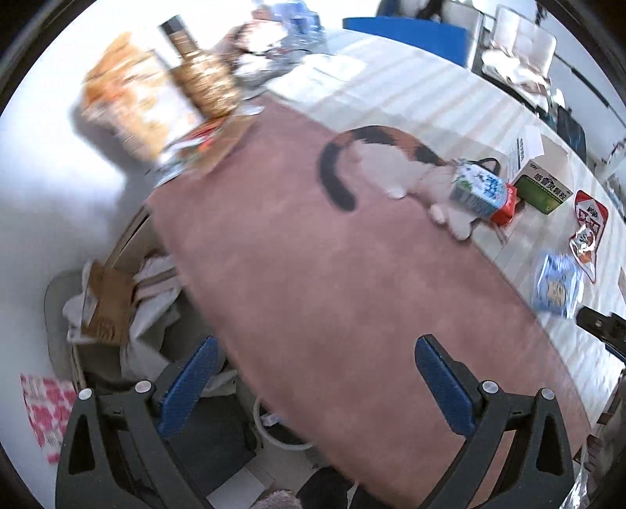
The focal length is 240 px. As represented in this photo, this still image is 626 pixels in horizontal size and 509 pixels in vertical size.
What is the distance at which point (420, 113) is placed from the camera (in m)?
0.313

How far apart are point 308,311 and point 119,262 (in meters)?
0.586

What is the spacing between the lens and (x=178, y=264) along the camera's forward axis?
1.063 feet

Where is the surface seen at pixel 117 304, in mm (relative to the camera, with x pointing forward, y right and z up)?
(472, -520, -105)

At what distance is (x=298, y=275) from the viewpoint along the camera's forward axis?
0.918 feet

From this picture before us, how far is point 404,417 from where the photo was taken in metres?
0.214

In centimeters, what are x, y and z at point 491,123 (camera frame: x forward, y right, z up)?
(28.6, 31.7, 25.4)

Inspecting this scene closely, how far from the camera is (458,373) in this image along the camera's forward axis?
0.240ft

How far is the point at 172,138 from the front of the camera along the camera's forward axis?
357 mm

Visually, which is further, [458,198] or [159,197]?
[159,197]

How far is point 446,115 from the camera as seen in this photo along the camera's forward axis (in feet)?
0.997

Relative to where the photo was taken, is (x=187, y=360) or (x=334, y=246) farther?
(x=334, y=246)

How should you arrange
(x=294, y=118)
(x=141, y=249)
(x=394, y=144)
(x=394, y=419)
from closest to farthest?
(x=394, y=419) < (x=394, y=144) < (x=294, y=118) < (x=141, y=249)

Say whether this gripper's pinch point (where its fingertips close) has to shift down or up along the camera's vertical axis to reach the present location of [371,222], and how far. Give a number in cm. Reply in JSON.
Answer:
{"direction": "up", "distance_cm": 8.6}

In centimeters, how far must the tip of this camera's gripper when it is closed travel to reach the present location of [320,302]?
13.6

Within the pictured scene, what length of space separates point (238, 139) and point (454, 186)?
344mm

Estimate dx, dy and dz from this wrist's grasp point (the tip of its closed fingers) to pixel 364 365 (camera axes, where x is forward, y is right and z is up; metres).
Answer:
(0.108, 0.053, -0.073)

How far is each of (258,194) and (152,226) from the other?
0.574 meters

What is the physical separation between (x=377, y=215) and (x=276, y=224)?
0.127 m

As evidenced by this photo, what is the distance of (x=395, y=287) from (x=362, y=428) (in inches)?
6.52

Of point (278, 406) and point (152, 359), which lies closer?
point (278, 406)

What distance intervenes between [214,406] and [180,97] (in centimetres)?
98.4

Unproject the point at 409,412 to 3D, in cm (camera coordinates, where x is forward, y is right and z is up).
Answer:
(21.4, 10.4, -16.2)

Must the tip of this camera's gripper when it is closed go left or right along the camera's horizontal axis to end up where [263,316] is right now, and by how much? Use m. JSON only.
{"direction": "left", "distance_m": 0.060}

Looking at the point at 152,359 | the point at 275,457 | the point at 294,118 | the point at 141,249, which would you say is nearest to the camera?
the point at 294,118

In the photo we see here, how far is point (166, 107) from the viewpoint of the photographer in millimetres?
311

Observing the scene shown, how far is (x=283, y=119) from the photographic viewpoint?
0.356m
